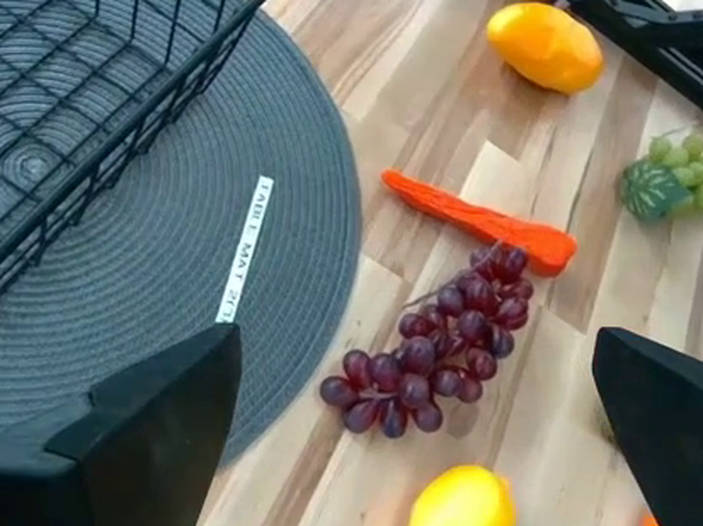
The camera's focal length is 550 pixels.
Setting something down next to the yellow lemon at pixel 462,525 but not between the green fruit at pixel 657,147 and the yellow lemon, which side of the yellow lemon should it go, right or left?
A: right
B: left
B
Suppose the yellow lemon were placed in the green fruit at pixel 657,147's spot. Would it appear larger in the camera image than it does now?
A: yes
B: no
B
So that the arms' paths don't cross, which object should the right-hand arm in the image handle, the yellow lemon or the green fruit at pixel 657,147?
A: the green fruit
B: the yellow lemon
A
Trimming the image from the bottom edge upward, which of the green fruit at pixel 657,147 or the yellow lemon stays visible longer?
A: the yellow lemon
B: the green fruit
B
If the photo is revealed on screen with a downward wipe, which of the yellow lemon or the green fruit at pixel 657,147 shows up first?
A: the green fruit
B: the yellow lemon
A
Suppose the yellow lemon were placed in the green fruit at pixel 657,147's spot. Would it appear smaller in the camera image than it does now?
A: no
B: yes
B
